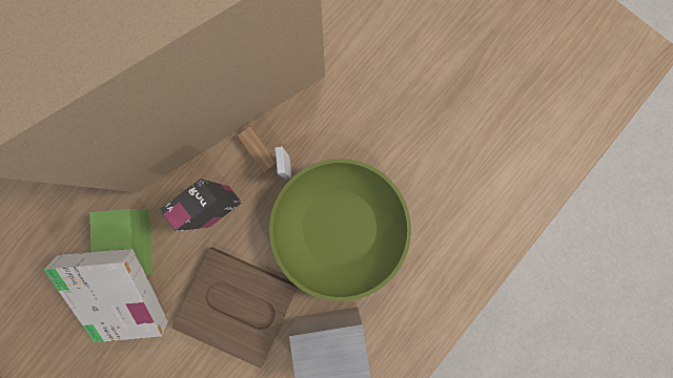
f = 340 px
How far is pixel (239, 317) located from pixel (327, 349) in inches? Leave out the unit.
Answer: 4.4
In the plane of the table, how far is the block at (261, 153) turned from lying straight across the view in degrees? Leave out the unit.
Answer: 54
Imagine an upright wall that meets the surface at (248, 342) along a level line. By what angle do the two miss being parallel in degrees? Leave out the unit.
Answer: 90
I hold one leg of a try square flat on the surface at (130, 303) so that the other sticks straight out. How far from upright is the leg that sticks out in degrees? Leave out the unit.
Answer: 35
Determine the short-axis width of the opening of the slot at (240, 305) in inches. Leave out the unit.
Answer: 1.2
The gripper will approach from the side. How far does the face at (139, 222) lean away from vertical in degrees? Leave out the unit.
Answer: 0
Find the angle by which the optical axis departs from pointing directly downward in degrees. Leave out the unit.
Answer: 4
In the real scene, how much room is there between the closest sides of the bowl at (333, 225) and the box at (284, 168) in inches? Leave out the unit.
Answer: 0.2
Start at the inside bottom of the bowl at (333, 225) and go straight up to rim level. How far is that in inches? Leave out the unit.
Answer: 1.4
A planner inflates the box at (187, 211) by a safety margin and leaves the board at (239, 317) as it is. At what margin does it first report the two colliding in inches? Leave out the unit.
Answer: 0.9
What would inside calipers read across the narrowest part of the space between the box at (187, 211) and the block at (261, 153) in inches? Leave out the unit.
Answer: 1.6
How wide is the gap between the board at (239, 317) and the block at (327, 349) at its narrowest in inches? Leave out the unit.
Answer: 0.5
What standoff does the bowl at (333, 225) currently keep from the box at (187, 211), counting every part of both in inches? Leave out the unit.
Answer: 1.7
